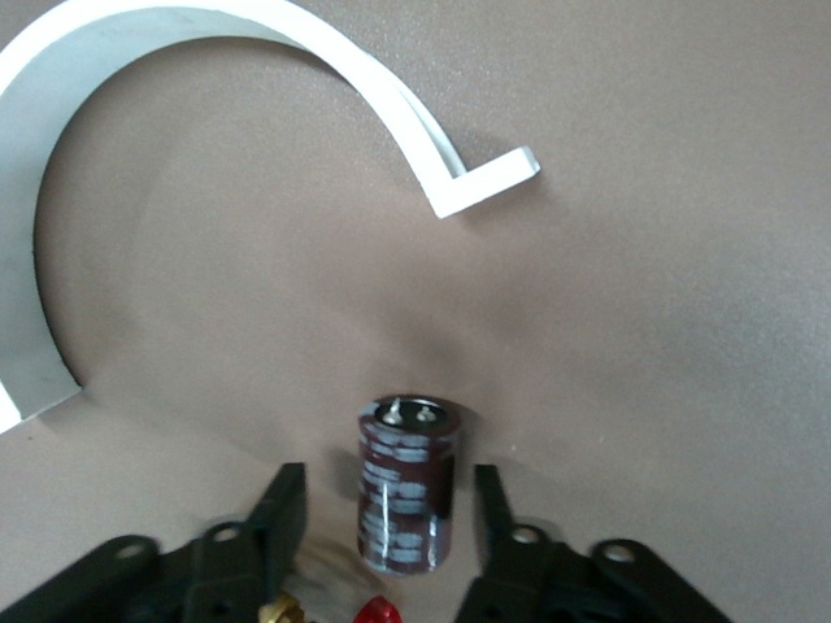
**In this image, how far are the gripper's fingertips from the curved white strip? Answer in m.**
0.150 m.

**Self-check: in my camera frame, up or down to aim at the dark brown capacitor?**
Up.

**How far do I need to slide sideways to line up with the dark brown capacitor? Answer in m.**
Right: 0.006 m.

